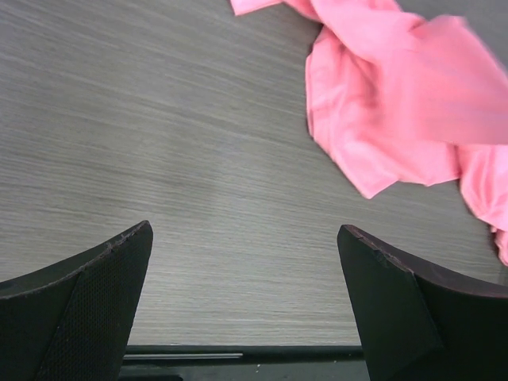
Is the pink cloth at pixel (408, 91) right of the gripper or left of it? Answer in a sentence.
To bring the tool in line with the pink cloth at pixel (408, 91), nudge it right.
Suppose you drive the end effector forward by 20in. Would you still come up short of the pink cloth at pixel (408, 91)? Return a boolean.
False
